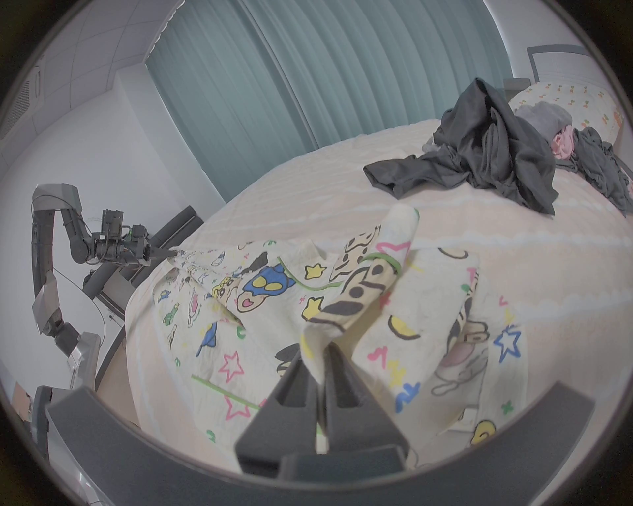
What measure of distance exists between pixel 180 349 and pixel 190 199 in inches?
94.14

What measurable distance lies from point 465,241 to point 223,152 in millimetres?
2320

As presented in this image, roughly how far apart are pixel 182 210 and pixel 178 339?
232.5 centimetres

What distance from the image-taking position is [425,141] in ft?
1.305

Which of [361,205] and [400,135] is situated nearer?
[361,205]

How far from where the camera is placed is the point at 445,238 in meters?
0.147

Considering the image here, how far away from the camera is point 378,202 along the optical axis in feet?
0.798

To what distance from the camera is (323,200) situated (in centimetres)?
33.6

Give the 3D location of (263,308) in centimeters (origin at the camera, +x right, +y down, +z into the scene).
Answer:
(-4.3, 4.4, 13.1)

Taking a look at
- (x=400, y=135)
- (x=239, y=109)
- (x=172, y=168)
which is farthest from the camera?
(x=172, y=168)

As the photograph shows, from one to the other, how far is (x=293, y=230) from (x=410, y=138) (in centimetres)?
54.8

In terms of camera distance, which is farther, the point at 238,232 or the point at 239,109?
the point at 239,109

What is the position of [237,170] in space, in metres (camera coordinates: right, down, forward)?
(-0.961, -1.012, 1.834)

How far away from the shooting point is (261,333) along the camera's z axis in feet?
0.379

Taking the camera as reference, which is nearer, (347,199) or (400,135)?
(347,199)

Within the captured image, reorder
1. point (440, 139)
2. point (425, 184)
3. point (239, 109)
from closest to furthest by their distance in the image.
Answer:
point (425, 184), point (440, 139), point (239, 109)

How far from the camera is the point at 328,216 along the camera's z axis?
275mm

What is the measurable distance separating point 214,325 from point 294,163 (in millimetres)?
1108

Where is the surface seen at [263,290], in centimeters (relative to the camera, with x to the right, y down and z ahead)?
(-4.7, 3.3, 14.8)

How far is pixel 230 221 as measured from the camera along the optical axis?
0.561m

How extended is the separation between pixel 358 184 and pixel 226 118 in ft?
6.319

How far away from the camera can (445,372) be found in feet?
0.244

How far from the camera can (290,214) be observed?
0.356 metres
